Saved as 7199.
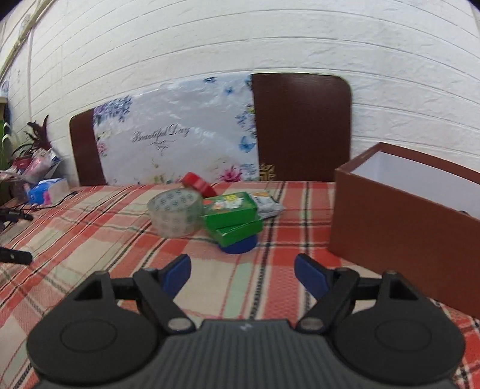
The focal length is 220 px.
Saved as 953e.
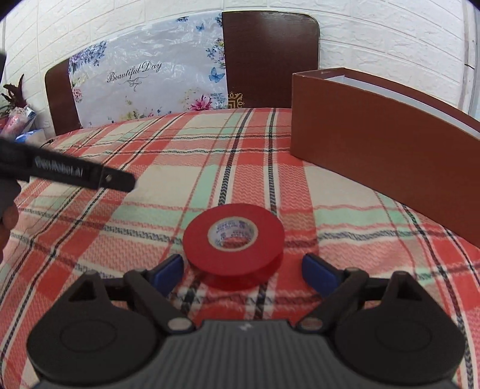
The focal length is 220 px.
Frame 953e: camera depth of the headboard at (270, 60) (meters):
0.40
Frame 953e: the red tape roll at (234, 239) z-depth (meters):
0.15
